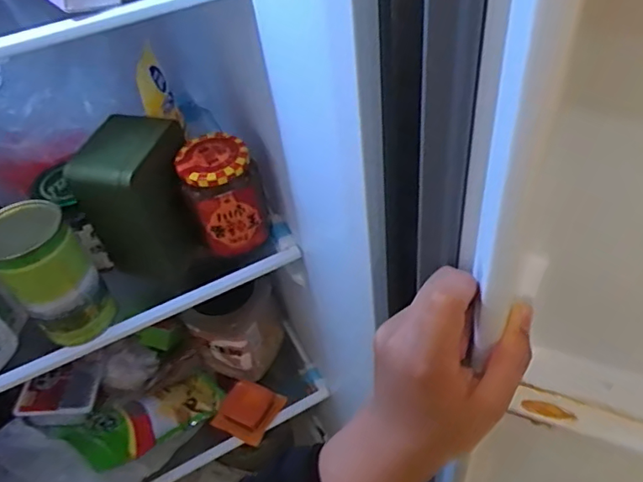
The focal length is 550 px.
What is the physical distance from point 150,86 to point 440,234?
0.329 metres

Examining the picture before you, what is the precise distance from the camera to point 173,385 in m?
0.780

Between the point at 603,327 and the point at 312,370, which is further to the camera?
the point at 312,370

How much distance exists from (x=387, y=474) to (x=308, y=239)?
418 millimetres

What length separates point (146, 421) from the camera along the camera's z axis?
2.364ft

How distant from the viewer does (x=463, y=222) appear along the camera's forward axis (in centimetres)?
26.8

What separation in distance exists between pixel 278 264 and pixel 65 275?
192 mm

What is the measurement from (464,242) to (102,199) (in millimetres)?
356

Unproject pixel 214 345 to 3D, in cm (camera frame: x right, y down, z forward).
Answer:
(-14.1, 13.9, 74.8)

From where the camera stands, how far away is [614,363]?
329 mm

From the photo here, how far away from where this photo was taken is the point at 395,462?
0.307 metres

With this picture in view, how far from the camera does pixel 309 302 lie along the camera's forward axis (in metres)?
0.776

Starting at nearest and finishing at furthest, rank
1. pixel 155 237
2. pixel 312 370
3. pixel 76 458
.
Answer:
1. pixel 155 237
2. pixel 76 458
3. pixel 312 370

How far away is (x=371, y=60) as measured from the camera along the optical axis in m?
0.275

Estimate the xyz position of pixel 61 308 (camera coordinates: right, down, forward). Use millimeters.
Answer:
(-219, 57, 487)

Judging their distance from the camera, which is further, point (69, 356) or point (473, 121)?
point (69, 356)

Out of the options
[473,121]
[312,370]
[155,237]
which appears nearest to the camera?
[473,121]

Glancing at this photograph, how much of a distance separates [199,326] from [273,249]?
0.229 metres

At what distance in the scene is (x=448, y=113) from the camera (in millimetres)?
228

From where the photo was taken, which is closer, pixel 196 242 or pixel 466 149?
pixel 466 149

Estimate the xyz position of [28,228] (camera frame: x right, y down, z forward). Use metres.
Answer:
(-0.240, -0.010, 0.475)

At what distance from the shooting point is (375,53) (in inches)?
10.69

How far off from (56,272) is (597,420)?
0.427m
